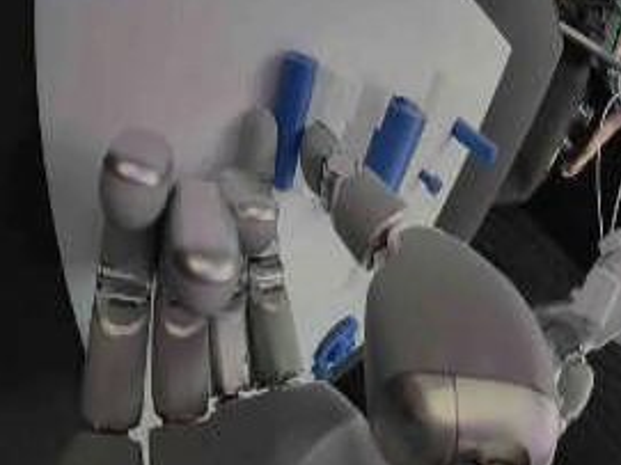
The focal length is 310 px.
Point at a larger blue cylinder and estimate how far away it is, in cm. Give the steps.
Location: (392, 140)
Endpoints: (375, 135), (413, 150)
Apparent size = sqrt((413 - 375)^2 + (150 - 135)^2) = 41 px
Physical size: about 2.1 cm
Distance from the camera = focal length * physical size / apparent size = 310 * 2.1 / 41 = 15.9 cm
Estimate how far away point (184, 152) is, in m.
0.113
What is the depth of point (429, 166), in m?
0.253
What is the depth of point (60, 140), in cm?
7.9
